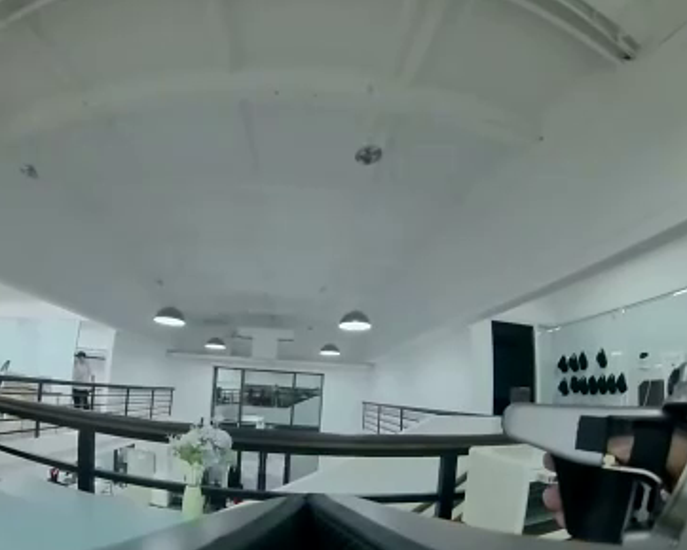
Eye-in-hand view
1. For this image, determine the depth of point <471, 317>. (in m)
Around 3.29 m.
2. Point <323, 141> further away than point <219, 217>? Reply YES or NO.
NO.
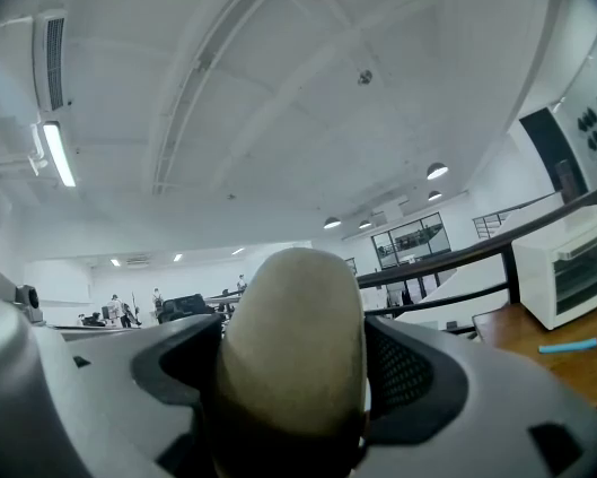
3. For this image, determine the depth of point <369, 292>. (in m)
Around 6.82 m.
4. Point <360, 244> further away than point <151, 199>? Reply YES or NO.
YES.
